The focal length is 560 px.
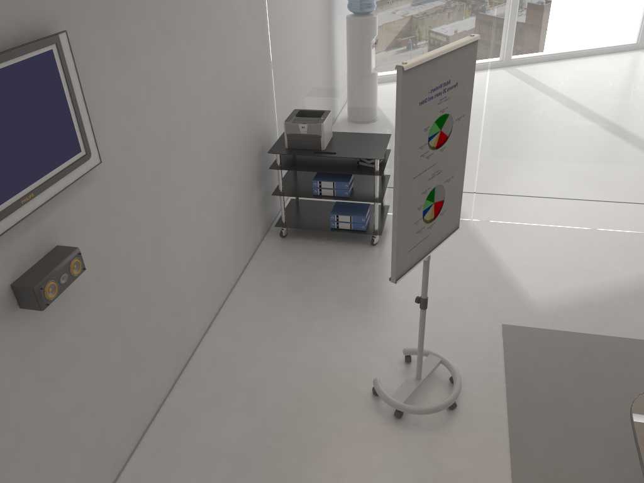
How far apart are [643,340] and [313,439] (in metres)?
2.37

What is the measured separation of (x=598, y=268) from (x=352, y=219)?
2.07m

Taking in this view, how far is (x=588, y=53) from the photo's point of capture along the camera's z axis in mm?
4346

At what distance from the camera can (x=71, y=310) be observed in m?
2.57

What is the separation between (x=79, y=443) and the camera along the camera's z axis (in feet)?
8.91

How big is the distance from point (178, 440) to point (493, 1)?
3.86 m

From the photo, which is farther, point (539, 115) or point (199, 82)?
point (539, 115)

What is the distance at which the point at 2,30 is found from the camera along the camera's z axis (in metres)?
2.05

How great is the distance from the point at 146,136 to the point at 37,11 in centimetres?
94

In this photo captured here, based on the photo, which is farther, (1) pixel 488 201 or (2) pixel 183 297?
(1) pixel 488 201

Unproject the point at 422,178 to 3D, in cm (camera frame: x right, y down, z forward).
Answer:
(47, -30, 264)

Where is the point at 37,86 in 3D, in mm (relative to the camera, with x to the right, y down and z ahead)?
(-1106, -603, 2169)

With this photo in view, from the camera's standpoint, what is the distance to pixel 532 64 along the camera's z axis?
14.7ft

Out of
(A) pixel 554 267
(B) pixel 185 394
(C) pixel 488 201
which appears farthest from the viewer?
(C) pixel 488 201

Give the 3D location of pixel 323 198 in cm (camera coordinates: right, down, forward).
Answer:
(1, -37, 483)

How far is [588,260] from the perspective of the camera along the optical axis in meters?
4.66

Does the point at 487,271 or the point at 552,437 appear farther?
the point at 487,271

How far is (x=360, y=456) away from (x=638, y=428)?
1425 mm

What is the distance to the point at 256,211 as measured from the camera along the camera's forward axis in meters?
4.94

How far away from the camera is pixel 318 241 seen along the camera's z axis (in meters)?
5.10

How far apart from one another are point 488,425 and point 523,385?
418 mm

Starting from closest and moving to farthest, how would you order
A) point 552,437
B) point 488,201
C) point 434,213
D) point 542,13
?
point 434,213
point 552,437
point 542,13
point 488,201

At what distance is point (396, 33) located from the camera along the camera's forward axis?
4.59 meters
